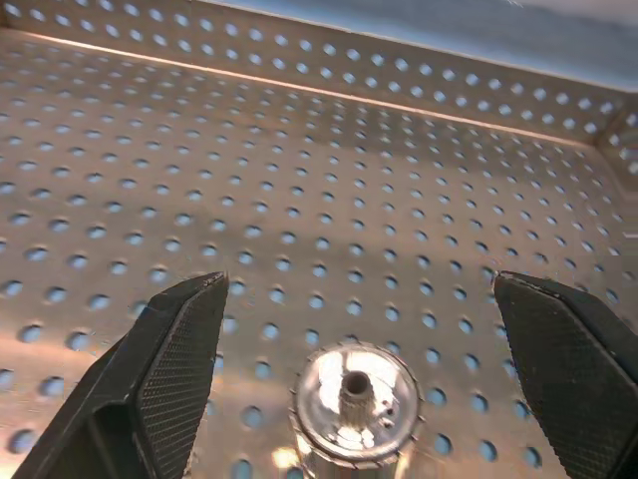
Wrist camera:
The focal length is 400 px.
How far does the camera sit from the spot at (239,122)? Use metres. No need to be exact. Roughly 0.28 m.
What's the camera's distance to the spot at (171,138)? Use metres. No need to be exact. Roughly 0.26 m.
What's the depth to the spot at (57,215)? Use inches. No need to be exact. Roughly 8 in.
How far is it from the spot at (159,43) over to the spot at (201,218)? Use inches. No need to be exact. Roughly 7 in.
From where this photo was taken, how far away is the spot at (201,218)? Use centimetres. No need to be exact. Roughly 22 cm.
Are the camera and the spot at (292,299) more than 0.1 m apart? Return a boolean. True
